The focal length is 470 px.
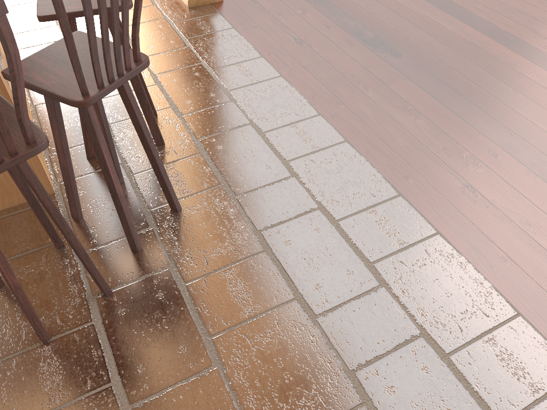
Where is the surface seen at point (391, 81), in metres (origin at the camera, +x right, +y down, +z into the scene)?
(0.82, -0.87, 3.32)

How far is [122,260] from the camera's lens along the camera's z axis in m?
2.24

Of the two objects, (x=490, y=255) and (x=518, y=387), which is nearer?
(x=518, y=387)

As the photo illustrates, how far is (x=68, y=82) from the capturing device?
1.74 meters

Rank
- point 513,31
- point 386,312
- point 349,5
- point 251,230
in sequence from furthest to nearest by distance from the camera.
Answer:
1. point 349,5
2. point 513,31
3. point 251,230
4. point 386,312

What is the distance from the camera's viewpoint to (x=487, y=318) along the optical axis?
2.04 m

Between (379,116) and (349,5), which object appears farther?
(349,5)

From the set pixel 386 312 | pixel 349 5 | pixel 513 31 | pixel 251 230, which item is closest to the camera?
pixel 386 312

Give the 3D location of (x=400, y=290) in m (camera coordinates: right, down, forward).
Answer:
(0.57, 0.39, 2.13)

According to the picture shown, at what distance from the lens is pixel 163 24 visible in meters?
3.88

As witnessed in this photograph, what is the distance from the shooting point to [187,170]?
267 centimetres

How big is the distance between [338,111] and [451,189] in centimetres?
90

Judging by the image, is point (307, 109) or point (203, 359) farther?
point (307, 109)

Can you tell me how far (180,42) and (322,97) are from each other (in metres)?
1.29

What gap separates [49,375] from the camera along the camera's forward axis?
186cm

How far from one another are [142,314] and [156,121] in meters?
1.38

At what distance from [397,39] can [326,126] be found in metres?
1.30

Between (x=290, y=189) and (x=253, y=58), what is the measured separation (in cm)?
140

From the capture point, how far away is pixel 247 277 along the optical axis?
2.18 m

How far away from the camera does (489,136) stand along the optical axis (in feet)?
9.50

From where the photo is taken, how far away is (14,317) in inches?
79.9

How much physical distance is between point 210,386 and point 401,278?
3.19 feet

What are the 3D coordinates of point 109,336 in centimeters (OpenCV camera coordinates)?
(-68, 55, 197)
